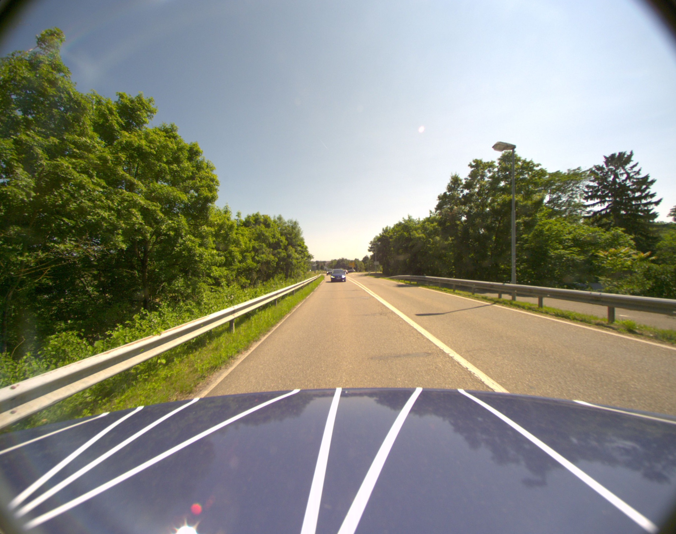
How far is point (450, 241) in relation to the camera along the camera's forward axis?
960 inches

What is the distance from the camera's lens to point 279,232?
34.3m

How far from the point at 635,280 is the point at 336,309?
1303 centimetres

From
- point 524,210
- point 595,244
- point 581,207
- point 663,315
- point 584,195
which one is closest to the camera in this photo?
point 663,315

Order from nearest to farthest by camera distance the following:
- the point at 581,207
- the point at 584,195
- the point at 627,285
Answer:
1. the point at 627,285
2. the point at 581,207
3. the point at 584,195

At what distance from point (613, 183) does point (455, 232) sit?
42695mm

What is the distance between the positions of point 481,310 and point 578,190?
193ft

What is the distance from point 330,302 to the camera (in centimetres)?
1174

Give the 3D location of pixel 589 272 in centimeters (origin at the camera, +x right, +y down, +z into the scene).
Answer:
(1434, 19, 1358)

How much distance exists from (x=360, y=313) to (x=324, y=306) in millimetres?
2410

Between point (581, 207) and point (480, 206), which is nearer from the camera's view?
point (480, 206)

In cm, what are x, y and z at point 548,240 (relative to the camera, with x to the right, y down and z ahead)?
(1218, -171, 1384)

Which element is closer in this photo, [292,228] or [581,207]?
[292,228]

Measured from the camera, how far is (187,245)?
28.7 feet

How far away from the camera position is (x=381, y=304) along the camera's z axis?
10402mm

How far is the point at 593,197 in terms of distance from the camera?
43.2 metres

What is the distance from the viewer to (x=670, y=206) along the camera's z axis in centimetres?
4138

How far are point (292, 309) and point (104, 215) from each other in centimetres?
609

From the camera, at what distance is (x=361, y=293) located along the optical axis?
15.4 meters

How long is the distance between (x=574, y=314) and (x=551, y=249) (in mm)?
11381

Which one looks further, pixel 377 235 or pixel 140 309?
pixel 377 235

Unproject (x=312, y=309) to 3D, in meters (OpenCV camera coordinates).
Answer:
(-1.11, 1.65, 9.86)

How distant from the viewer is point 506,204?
1723cm
